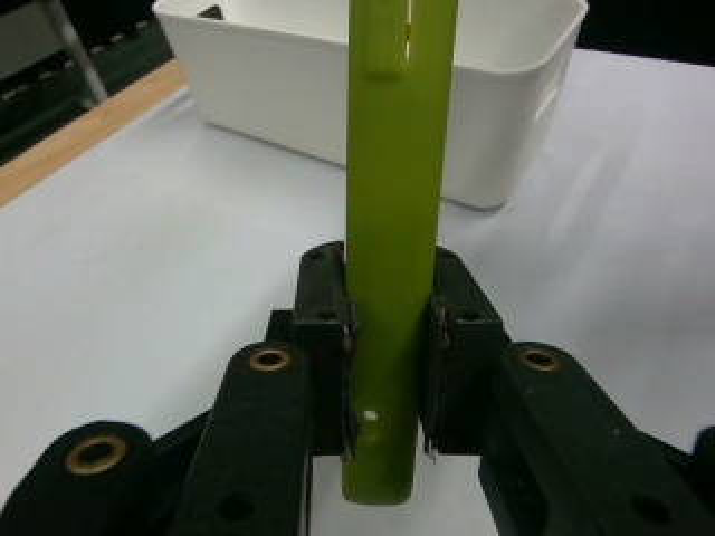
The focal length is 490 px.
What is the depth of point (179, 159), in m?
0.372
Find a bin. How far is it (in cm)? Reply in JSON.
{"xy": [304, 77], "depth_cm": 29.4}
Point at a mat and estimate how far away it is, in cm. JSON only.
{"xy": [81, 278], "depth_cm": 30.0}
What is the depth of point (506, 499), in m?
0.069
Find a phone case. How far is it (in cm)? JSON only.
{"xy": [396, 224], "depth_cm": 8.4}
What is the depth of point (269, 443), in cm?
5.7
